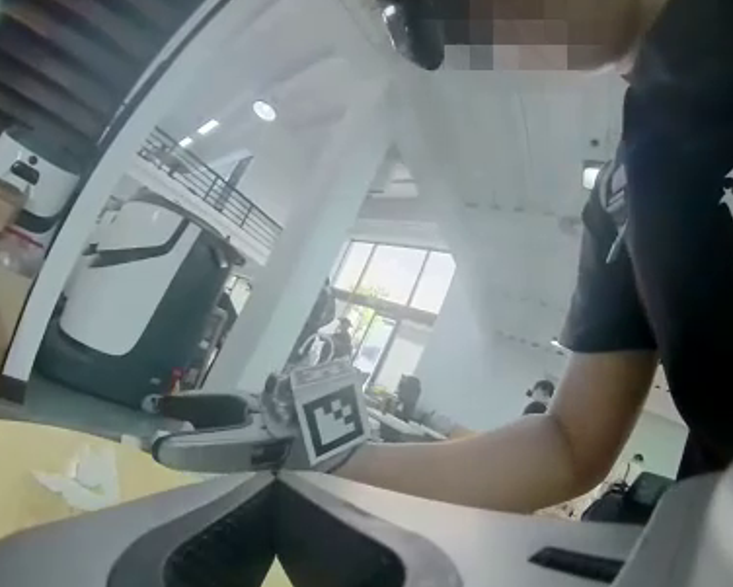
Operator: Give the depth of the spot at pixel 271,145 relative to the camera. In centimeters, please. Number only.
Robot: 645.5
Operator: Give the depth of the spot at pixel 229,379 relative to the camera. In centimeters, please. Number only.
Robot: 116.4
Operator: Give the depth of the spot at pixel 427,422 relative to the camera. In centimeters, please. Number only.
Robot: 520.3
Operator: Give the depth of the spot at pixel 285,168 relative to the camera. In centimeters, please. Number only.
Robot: 716.4
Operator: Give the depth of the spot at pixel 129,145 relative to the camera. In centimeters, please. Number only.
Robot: 77.8
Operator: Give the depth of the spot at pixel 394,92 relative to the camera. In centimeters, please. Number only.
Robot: 167.2
